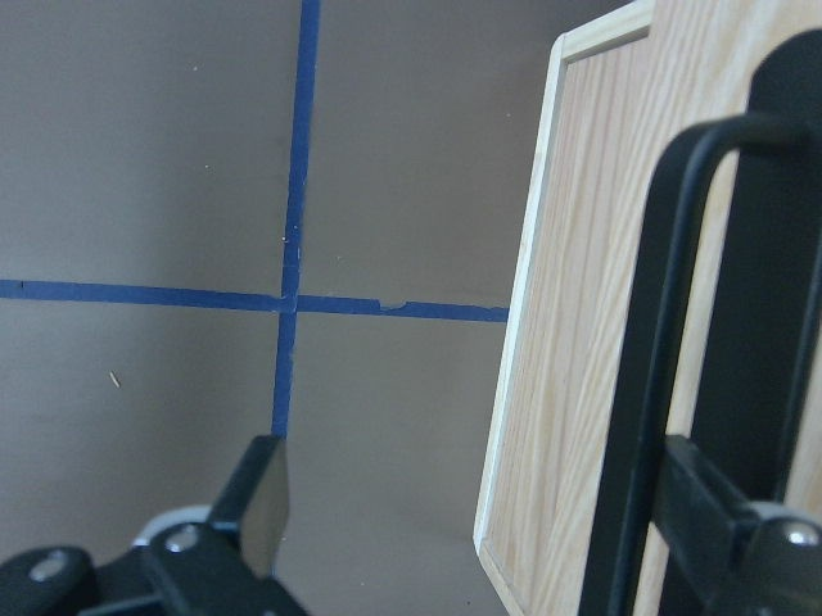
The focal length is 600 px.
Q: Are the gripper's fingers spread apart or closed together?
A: Spread apart
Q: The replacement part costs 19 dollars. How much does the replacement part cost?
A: 19 dollars
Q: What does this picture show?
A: A robot gripper is next to a light wooden piece with a black handle, above a grey surface marked with crossing blue lines.
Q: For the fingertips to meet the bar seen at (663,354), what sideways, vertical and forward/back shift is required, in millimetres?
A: 43 right, 32 up and 17 back
